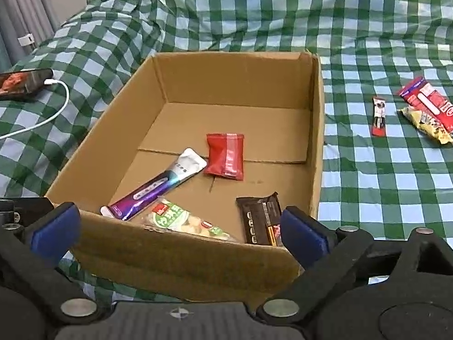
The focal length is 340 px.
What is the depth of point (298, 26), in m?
0.730
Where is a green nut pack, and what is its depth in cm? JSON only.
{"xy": [184, 220], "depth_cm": 38.0}
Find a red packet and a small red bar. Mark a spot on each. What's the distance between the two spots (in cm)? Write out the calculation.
Red packet: pixel (225, 155), depth ≈ 47.4 cm
Small red bar: pixel (378, 116), depth ≈ 51.4 cm
Offset across the image ≈ 27.9 cm
Depth offset = 51.4 - 47.4 = 4.0 cm
Distance = √(offset across the image² + depth offset²) = √(27.9² + 4.0²) = 28.2 cm
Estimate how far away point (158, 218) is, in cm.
39.1
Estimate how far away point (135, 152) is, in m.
0.534
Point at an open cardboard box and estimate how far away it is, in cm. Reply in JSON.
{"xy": [184, 256], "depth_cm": 29.8}
